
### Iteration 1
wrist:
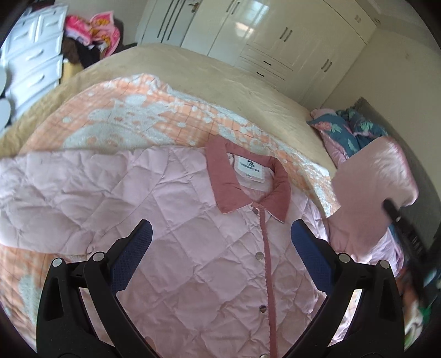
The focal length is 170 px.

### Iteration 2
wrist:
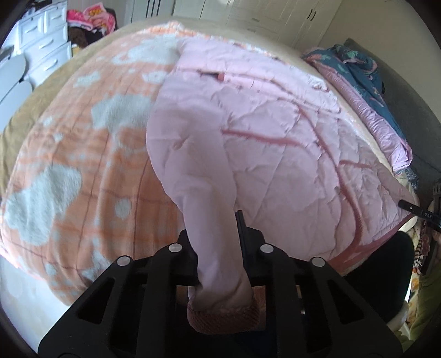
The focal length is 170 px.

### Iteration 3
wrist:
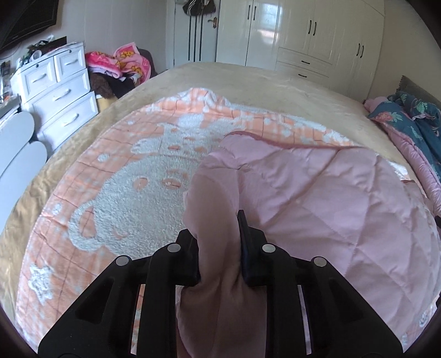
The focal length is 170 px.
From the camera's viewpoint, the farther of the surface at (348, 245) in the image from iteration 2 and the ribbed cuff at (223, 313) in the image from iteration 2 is the surface at (348, 245) in the image from iteration 2.
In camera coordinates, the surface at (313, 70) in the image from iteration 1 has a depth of 191 centimeters.
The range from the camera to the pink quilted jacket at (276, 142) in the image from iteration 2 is 22 centimeters.
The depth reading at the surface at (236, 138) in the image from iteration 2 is 20 centimeters.
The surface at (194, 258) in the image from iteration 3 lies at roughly 8 centimeters from the camera.
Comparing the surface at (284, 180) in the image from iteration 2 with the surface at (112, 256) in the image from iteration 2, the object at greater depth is the surface at (284, 180) in the image from iteration 2.
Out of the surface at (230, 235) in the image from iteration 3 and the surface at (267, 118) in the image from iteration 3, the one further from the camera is the surface at (267, 118) in the image from iteration 3.
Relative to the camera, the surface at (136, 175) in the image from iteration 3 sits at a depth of 25 centimeters.
